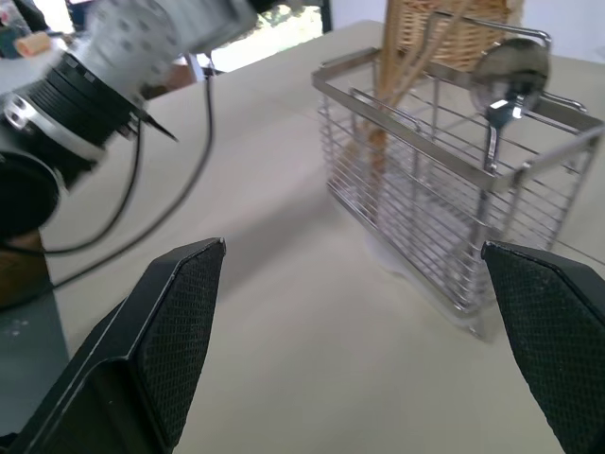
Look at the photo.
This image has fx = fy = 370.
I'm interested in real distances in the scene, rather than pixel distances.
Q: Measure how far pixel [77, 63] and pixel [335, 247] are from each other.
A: Straight line: 24.5 cm.
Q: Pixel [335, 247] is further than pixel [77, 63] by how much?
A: About 12.3 cm further away.
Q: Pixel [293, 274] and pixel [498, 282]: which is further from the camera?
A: Looks like pixel [293, 274].
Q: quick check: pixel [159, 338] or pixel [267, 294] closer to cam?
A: That would be pixel [159, 338].
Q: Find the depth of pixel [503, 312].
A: About 9.2 cm.
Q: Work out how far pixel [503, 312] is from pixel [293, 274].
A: Looks like 25.3 cm.
